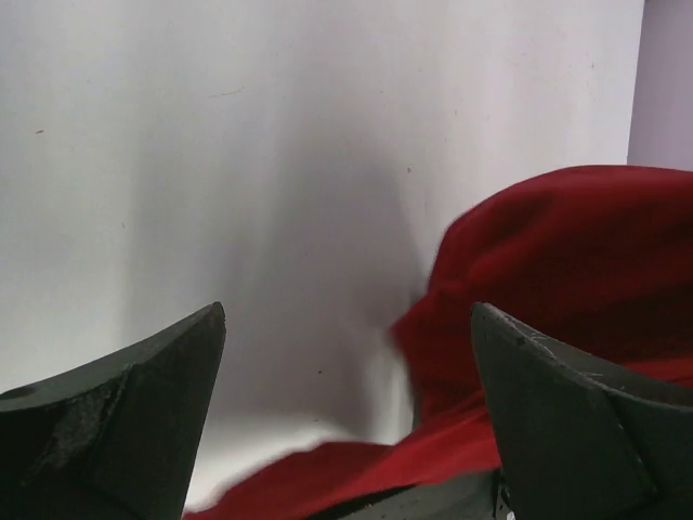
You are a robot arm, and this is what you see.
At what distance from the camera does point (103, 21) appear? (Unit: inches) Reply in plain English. Point (103, 21) appears at a camera distance of 8.3 in.
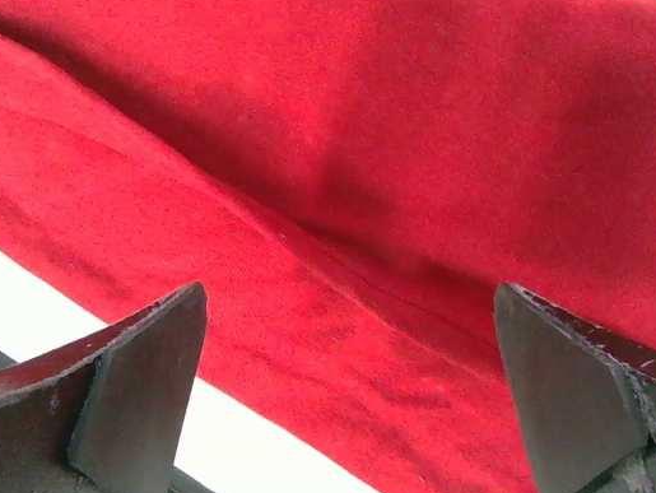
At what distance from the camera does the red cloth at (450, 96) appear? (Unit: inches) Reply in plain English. The red cloth at (450, 96) appears at a camera distance of 6.4 in.
